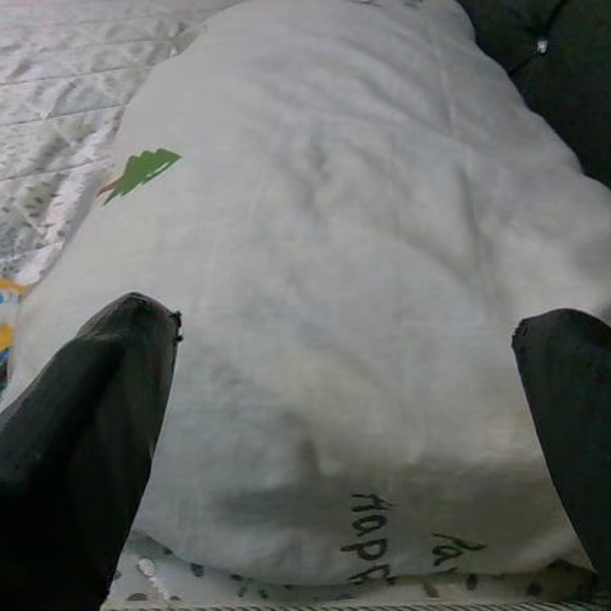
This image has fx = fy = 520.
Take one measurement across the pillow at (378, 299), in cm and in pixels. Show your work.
Real size ≈ 31.3 cm
Edges: (141, 534), (551, 128)
Apparent size = √((551 − 141)² + (534 − 128)²) = 577 px
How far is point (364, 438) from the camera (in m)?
0.191
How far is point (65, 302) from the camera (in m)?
0.241
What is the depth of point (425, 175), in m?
0.237
